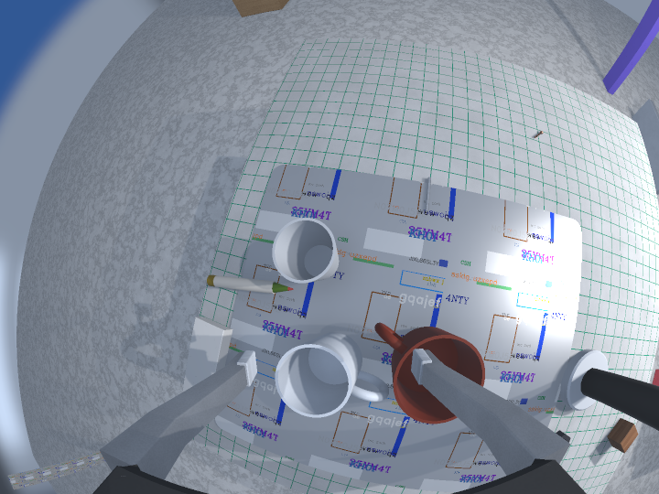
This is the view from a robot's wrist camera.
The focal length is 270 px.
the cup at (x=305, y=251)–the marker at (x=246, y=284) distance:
9.1 centimetres
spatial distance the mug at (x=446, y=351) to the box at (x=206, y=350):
31.6 centimetres
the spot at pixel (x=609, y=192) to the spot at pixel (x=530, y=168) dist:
18.3 centimetres
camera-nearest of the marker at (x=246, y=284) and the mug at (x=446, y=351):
the mug
